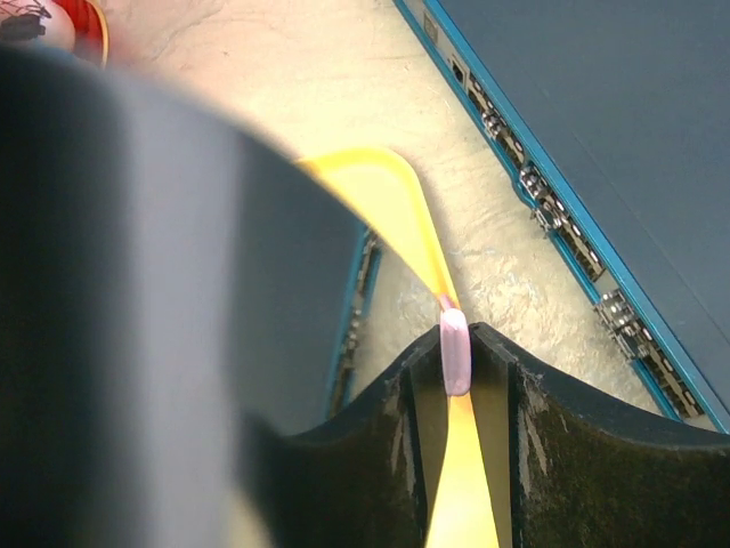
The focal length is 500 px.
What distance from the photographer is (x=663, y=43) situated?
23.4 centimetres

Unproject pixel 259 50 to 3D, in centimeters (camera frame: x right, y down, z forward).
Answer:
(-7.0, -14.7, 32.8)

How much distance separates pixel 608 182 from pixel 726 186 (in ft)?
0.15

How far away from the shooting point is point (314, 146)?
11.56 inches

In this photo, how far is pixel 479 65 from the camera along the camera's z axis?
24.7 cm

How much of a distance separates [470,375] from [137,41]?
34.6 cm

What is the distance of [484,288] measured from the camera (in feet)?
0.81

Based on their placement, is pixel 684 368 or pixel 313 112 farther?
pixel 313 112

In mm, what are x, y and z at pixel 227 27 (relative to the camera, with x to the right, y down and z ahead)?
(-94, -168, 340)

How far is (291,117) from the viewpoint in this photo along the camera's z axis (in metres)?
0.30

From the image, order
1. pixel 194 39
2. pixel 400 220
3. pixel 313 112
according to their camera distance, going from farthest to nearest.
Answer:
pixel 194 39, pixel 313 112, pixel 400 220

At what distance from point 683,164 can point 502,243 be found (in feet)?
0.28

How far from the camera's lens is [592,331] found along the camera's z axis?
0.762 feet

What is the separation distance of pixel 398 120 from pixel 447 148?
0.04 meters

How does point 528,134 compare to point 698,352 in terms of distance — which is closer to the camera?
point 698,352

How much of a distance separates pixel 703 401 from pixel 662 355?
0.98 inches

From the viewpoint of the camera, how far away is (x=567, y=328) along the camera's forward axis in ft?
0.77

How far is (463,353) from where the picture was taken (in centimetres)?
12.4

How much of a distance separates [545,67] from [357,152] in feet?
0.34

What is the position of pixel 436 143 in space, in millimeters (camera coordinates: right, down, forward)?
(40, -74, 283)

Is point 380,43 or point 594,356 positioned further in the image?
point 380,43

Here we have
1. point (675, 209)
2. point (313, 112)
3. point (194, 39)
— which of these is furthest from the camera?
point (194, 39)

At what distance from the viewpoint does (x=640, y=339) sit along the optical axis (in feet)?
0.68
